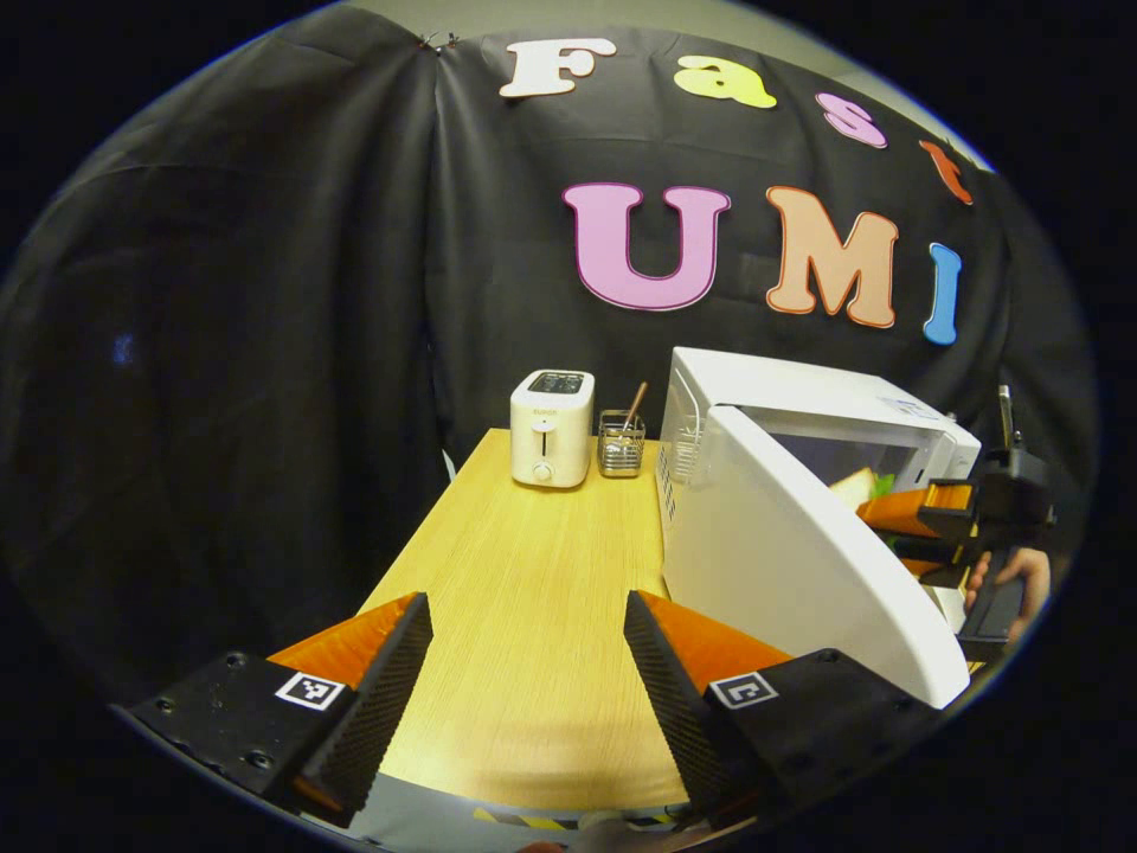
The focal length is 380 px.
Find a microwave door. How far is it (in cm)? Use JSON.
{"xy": [803, 558], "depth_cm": 16.5}
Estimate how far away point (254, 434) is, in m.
0.41
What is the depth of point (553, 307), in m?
0.71
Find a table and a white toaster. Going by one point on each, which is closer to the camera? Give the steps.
Table: at (532, 569), depth ≈ 42.3 cm
White toaster: at (551, 444), depth ≈ 55.3 cm
Depths: 42.3 < 55.3
Answer: table
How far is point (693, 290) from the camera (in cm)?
62.0
